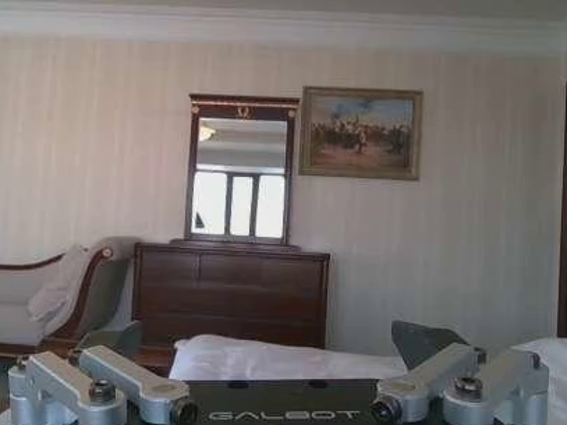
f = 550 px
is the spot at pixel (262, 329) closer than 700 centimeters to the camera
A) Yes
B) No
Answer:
A
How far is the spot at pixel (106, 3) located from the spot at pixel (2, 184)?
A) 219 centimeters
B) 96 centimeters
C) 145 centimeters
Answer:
C
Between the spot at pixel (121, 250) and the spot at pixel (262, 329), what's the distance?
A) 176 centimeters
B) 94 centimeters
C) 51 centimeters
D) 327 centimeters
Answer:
B
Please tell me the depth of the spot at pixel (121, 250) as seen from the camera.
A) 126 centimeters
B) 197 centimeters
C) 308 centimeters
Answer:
C
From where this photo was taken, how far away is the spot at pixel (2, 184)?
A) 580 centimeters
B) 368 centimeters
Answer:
B
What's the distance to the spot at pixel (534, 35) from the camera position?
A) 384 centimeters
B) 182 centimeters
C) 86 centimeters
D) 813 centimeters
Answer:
A
